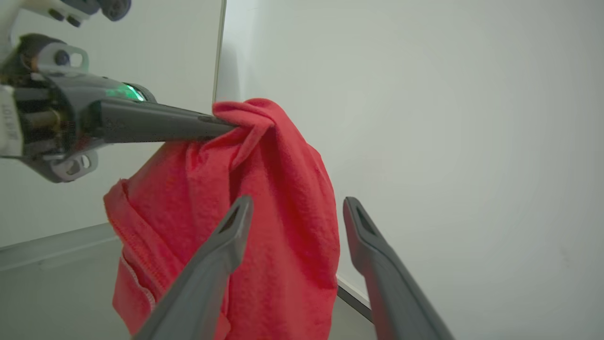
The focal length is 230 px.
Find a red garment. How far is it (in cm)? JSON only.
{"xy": [166, 206], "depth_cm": 13.8}
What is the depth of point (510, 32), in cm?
40.6
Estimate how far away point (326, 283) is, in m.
0.16
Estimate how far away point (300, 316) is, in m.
0.16
